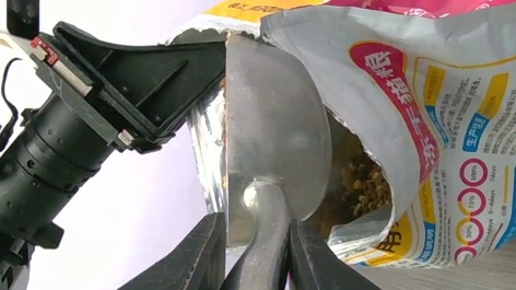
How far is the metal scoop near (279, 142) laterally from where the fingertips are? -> 0.008 m to the right
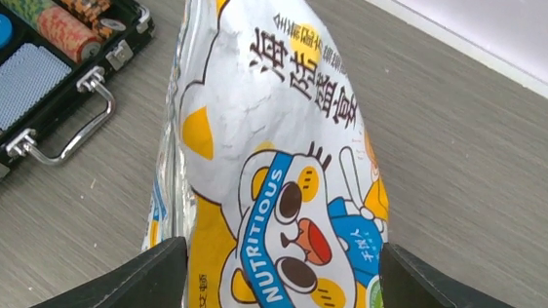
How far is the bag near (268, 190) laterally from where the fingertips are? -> 0.008 m to the left
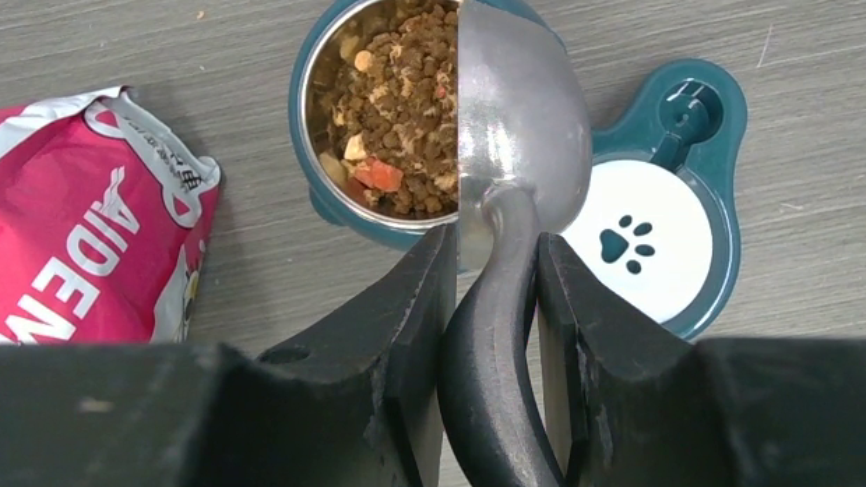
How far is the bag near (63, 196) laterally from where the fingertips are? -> 0.191 m to the left
